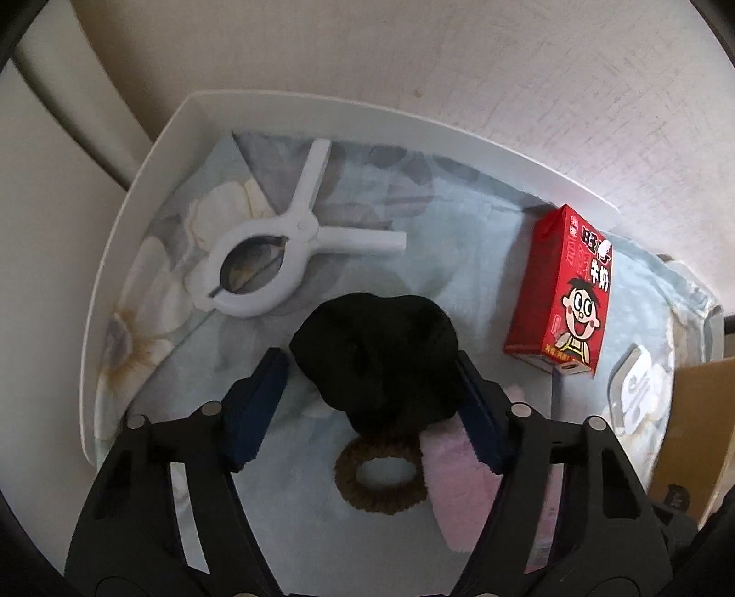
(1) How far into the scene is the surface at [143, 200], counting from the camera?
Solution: Approx. 10.6 cm.
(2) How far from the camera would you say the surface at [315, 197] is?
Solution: Approx. 12.3 cm.
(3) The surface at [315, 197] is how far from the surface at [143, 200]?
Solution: Approx. 9.2 cm.
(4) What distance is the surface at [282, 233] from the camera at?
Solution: Approx. 11.1 cm.
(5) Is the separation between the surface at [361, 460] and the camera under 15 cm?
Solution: Yes.
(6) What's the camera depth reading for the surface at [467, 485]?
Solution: Approx. 8.2 cm.
